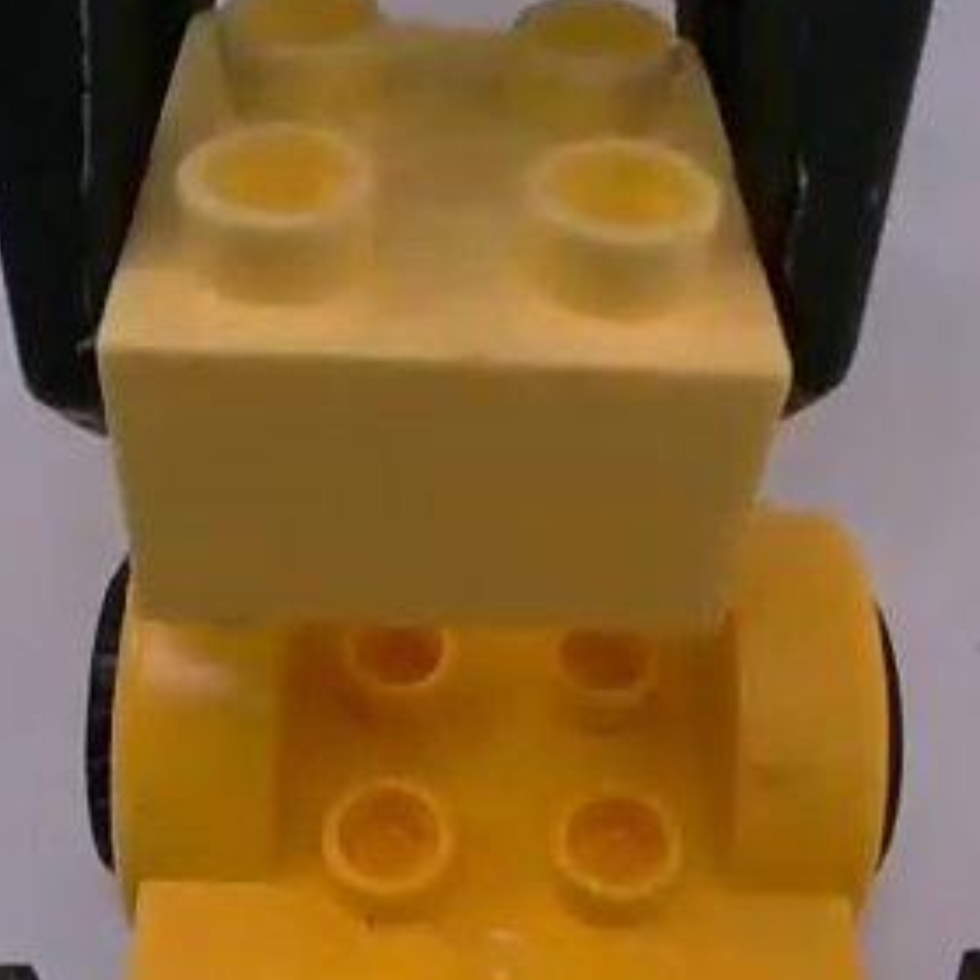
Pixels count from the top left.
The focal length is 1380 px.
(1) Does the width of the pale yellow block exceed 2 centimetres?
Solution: Yes
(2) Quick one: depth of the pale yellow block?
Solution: Around 8 centimetres
